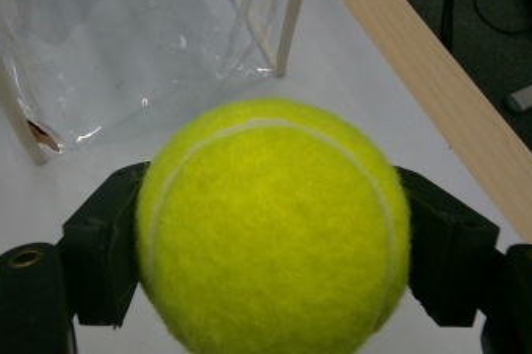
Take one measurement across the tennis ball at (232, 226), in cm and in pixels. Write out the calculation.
True size ≈ 5.7 cm
Edge pixels: (136, 226), (407, 226)
Apparent size = 407 - 136 = 271 px
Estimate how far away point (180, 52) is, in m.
0.332
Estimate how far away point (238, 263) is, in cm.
6.1
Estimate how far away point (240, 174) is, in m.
0.064
